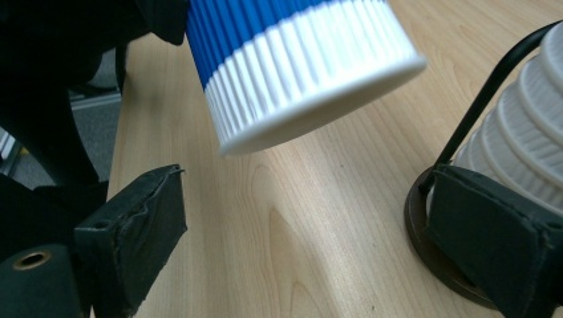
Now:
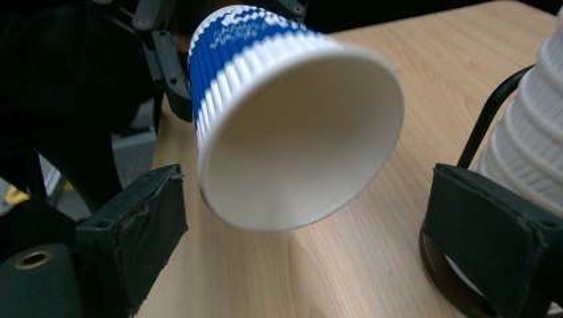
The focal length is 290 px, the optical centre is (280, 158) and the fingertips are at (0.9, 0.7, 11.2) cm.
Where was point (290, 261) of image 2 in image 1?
[271, 233]
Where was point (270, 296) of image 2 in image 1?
[249, 269]
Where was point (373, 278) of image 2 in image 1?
[357, 250]
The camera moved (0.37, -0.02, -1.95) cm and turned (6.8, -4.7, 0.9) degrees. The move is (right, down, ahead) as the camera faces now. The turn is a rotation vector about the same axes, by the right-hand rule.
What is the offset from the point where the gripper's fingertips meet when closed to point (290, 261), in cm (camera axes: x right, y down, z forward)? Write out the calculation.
Same point in image 1: (271, 233)
Lens distortion: small
Without the rotation = (271, 233) rotated by (-6.8, 4.7, -0.9) degrees = (296, 271)
Parallax in y = 271 − 261 = 10 px
Pixels from centre = 271 − 158 = 113 px
Depth = (focal length × move down − pixels from centre × move ahead) ÷ parallax = (290 × (-0.02) − 113 × (-1.95)) ÷ 10 = (-5.8 − (-220.35)) ÷ 10 = 214.55 ÷ 10 = 21.5 cm
Right of the camera = (x − centre x) × depth ÷ focal length = (290 − 280) × 21.5 ÷ 290 = 0.7 cm
Down from the camera = (y − centre y) × depth ÷ focal length = (261 − 158) × 21.5 ÷ 290 = 7.6 cm
Offset = (right, down, depth) − fingertips = (0.7, 7.6, 21.5) − (0.9, 0.7, 11.2) = (-0.2, 6.9, 10.3) cm
If I closed now, would that point be between the fingertips? no
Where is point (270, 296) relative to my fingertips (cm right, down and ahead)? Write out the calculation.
Same point in image 1: (249, 269)
Lens distortion: small
Without the rotation = (249, 269) rotated by (-6.8, 4.7, -0.9) degrees = (274, 310)
Parallax in y = 310 − 296 = 14 px
Pixels from centre = 310 − 158 = 152 px
Depth = (focal length × move down − pixels from centre × move ahead) ÷ parallax = (290 × (-0.02) − 152 × (-1.95)) ÷ 14 = (-5.8 − (-296.4)) ÷ 14 = 290.6 ÷ 14 = 20.8 cm
Right of the camera = (x − centre x) × depth ÷ focal length = (270 − 280) × 20.8 ÷ 290 = -0.7 cm
Down from the camera = (y − centre y) × depth ÷ focal length = (296 − 158) × 20.8 ÷ 290 = 9.9 cm
Offset = (right, down, depth) − fingertips = (-0.7, 9.9, 20.8) − (0.9, 0.7, 11.2) = (-1.6, 9.2, 9.6) cm
If I closed now, would that point be between the fingertips? no
